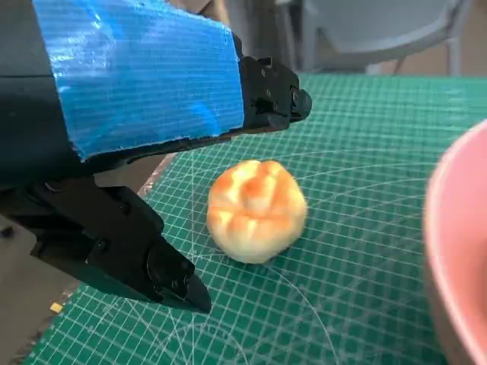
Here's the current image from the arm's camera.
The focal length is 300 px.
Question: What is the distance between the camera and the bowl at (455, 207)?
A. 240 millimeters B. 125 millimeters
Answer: B. 125 millimeters

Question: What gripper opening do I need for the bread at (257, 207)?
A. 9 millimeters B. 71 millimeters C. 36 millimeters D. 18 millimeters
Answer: B. 71 millimeters

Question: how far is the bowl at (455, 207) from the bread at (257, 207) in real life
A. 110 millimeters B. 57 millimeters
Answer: A. 110 millimeters

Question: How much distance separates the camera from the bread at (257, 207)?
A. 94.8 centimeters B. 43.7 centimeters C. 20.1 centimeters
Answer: C. 20.1 centimeters

